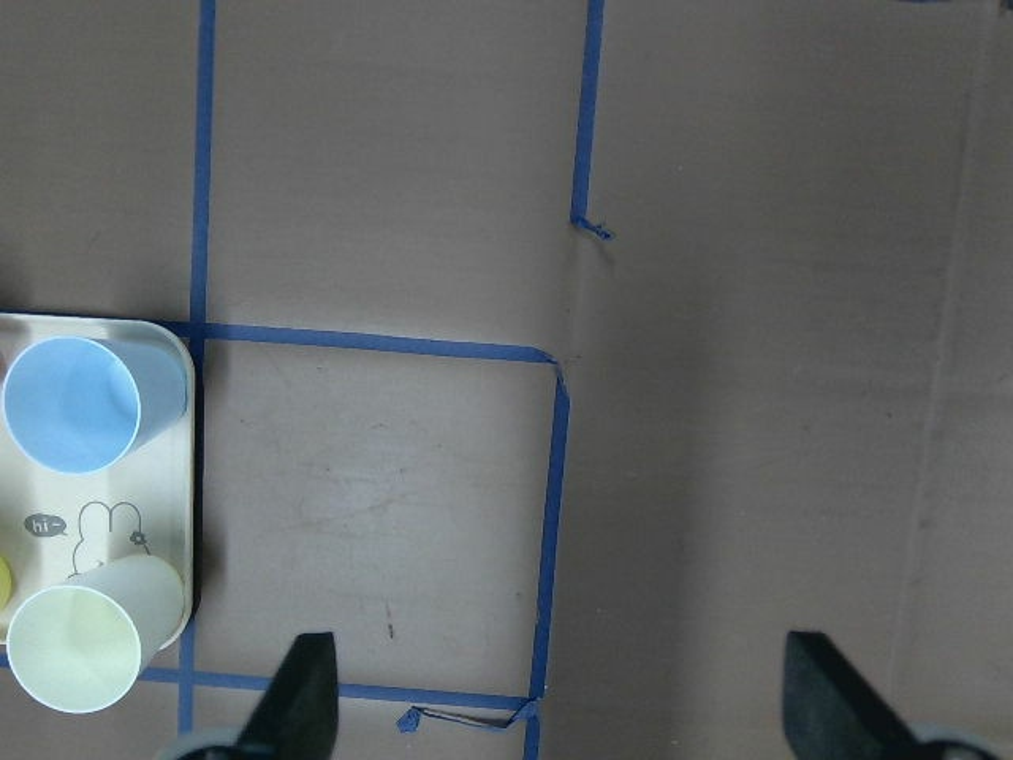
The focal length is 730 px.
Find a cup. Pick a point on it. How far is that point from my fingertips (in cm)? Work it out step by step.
Where the fingertips would meet: pixel (567, 646), depth ~ 16.0 cm
Cup: pixel (86, 634), depth ~ 47.2 cm
Ahead = object depth - fingertip depth = 47.2 - 16.0 = 31.2 cm
Right of the fingertips ~ -28.6 cm
Down from the fingertips ~ 10.4 cm
Total distance = sqrt(ahead**2 + right**2 + down**2) = sqrt(31.2**2 + (-28.6)**2 + 10.4**2) = 43.6 cm
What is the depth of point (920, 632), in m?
0.49
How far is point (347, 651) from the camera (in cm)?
49.9
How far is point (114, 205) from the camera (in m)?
0.47
